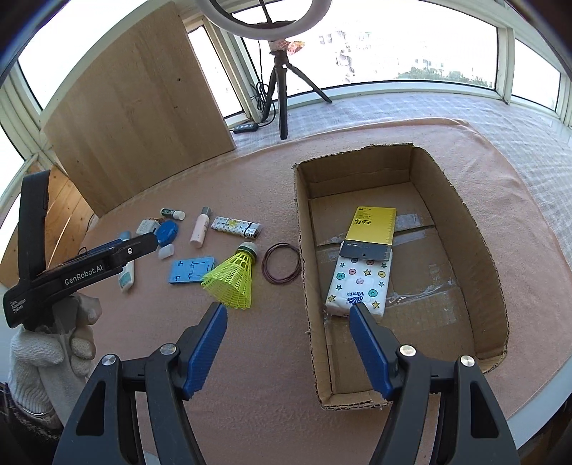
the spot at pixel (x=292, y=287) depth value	246 millimetres
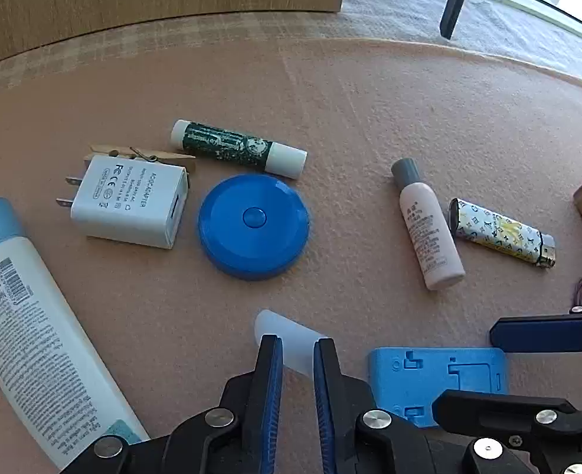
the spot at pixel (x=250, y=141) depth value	177 millimetres
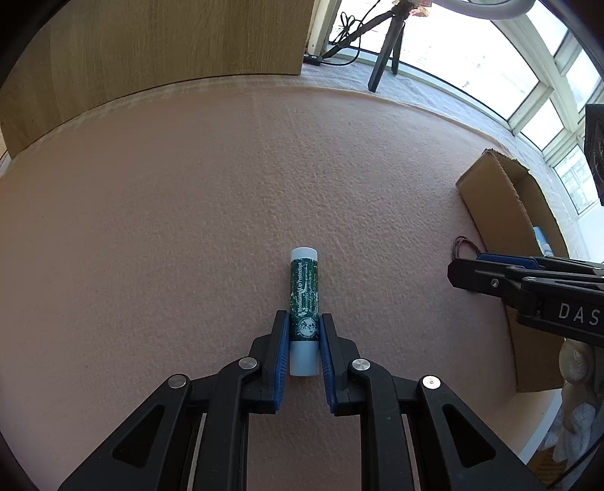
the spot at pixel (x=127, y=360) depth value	97 millimetres
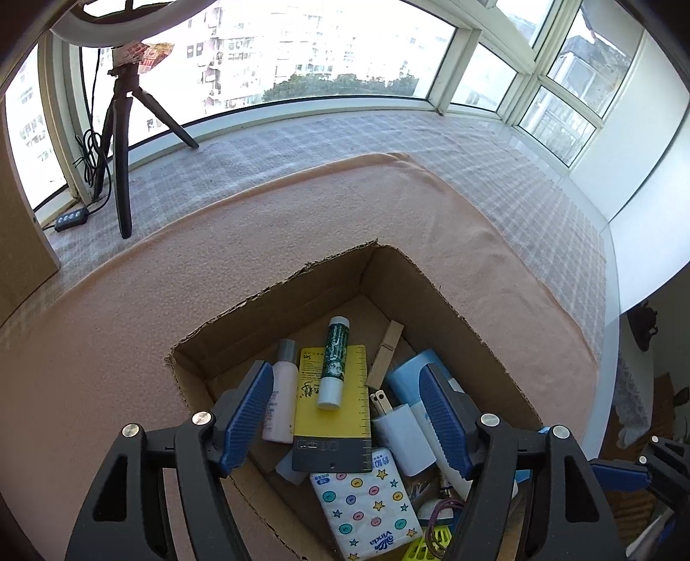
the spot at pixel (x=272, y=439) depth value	140 millimetres
